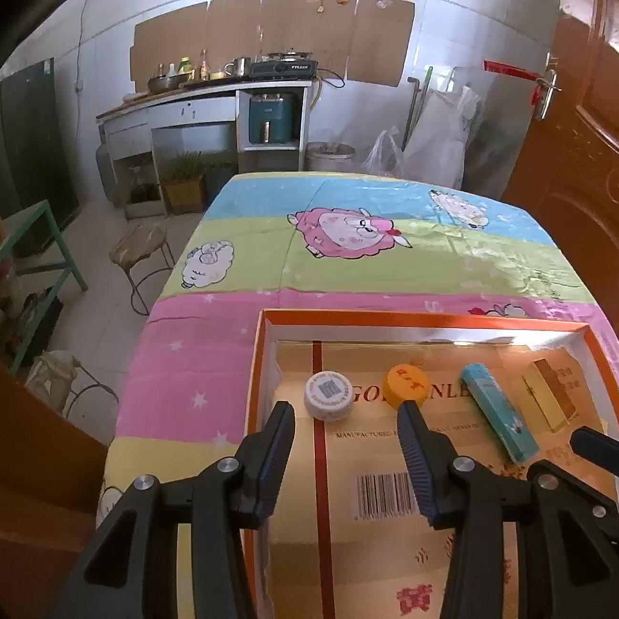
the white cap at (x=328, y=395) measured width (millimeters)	29
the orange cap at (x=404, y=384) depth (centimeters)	18.1
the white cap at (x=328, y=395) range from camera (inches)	6.7
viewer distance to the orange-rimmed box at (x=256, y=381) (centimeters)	15.7
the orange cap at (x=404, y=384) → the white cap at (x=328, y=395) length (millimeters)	49
